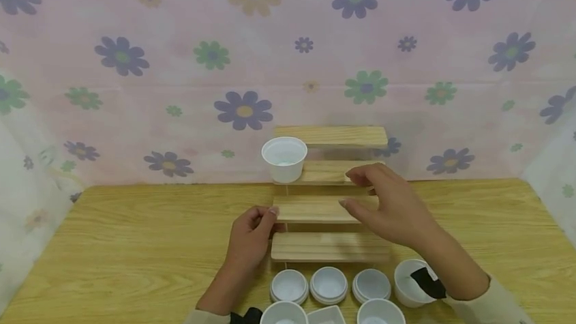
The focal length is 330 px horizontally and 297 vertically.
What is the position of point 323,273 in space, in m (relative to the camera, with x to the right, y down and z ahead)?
(0.060, 0.204, 0.546)

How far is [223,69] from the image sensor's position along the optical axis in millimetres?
504

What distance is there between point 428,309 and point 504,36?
51.1 cm

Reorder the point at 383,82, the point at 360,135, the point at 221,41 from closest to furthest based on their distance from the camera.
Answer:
the point at 221,41 < the point at 383,82 < the point at 360,135

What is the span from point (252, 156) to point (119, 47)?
30.6cm

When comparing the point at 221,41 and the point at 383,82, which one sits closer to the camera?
the point at 221,41

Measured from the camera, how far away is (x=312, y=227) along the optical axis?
0.566m

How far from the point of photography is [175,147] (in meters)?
0.652

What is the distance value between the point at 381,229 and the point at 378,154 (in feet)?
0.872

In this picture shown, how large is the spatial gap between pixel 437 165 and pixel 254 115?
1.337 feet

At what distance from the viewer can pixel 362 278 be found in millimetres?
530

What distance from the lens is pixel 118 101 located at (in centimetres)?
55.9

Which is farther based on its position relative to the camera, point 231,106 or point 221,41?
point 231,106

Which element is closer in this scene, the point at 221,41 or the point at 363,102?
the point at 221,41

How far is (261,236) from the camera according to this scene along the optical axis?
1.727 feet

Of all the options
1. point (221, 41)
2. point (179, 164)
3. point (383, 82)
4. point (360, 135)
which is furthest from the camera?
point (179, 164)

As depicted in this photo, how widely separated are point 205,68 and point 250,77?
0.228 ft

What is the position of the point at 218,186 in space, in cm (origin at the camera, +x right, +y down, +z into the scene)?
(-15.5, 6.2, 74.6)

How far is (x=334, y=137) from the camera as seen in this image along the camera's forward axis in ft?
1.918

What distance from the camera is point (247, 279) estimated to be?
0.512 meters

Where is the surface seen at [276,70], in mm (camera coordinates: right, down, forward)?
(-18, -158, 504)

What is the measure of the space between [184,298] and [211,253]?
0.093 meters

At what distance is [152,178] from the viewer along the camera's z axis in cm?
73.7
